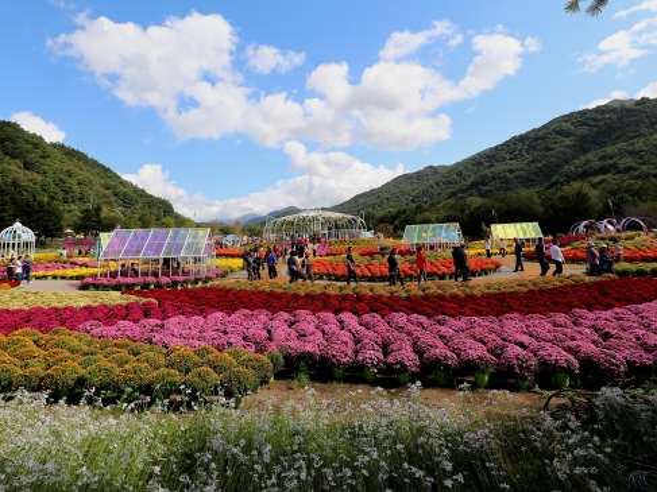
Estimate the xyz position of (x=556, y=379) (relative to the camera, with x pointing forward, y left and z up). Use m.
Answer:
(5.75, -3.47, -2.06)

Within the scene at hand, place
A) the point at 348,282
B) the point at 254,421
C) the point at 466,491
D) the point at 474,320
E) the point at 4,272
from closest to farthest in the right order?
the point at 466,491
the point at 254,421
the point at 474,320
the point at 348,282
the point at 4,272

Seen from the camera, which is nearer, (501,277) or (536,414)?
(536,414)

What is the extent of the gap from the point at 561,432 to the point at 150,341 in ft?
22.4

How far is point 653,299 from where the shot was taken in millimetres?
9531

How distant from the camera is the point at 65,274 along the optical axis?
21.1 m

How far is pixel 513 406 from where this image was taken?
4521 mm

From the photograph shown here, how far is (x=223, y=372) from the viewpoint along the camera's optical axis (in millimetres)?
5120

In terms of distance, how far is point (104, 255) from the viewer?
1782cm

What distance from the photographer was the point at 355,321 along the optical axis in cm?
800

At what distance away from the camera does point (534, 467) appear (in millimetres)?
2962

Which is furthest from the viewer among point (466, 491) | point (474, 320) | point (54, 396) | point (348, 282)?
point (348, 282)

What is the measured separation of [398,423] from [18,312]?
1060cm

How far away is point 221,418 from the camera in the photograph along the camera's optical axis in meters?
3.88

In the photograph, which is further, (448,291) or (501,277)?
(501,277)

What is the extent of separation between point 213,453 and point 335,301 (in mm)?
6618

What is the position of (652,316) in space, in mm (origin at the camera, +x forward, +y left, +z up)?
(7581, -6392, -1398)

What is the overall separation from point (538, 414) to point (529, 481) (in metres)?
1.37

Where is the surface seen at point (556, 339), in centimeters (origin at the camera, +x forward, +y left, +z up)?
(650, -393, -162)

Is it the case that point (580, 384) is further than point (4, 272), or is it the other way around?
point (4, 272)

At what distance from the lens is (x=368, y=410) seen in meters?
3.89

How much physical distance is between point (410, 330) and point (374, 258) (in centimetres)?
2063

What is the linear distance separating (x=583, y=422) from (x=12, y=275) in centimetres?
2519
